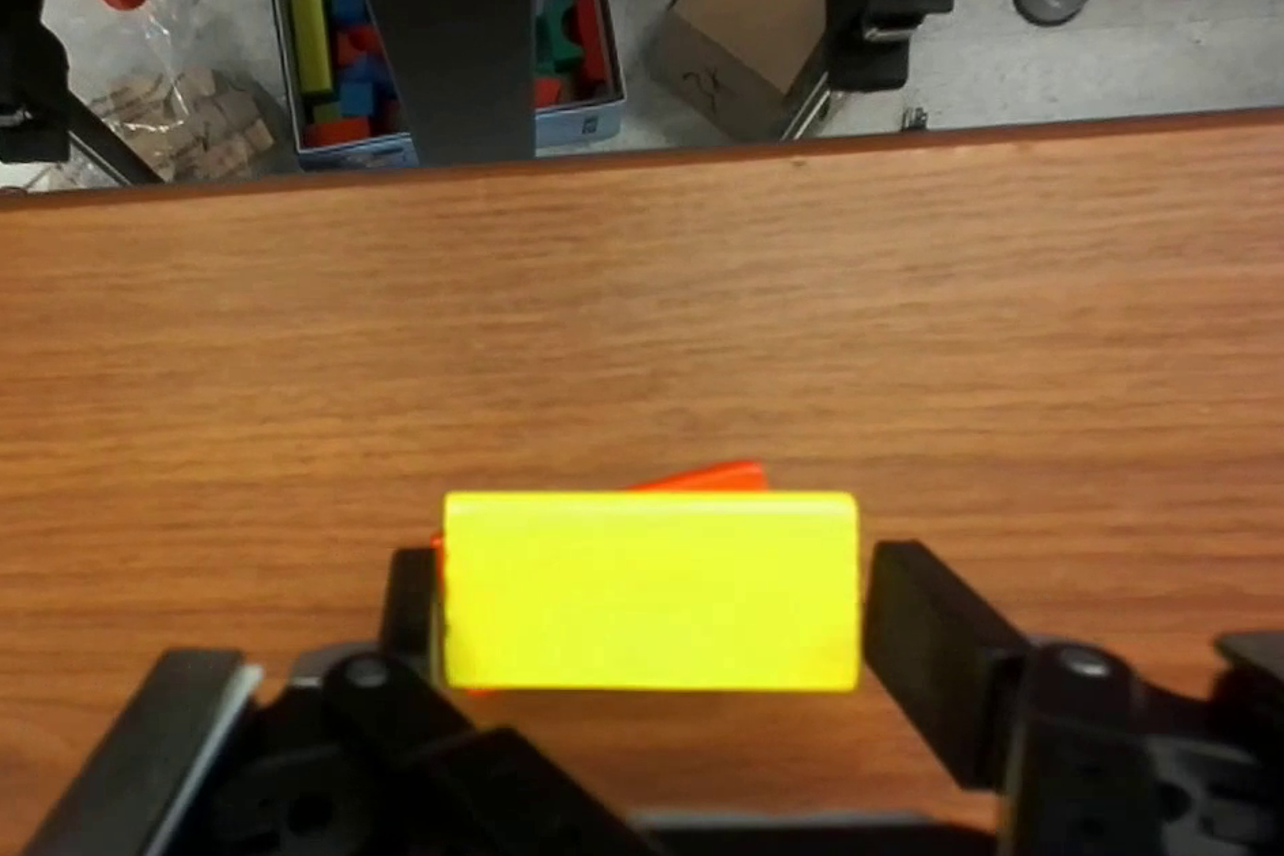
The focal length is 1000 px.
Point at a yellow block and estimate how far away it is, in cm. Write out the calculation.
Location: (652, 592)
Opposite edges: (650, 490), (650, 690)
Span in the image = 690 - 490 = 200 px
Actual span ~ 3.3 cm
Distance from the camera = focal length * actual span / span in the image = 1000 * 3.3 / 200 = 16.5 cm
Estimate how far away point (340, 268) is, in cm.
21.3
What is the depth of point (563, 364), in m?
0.211
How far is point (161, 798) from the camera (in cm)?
9.4
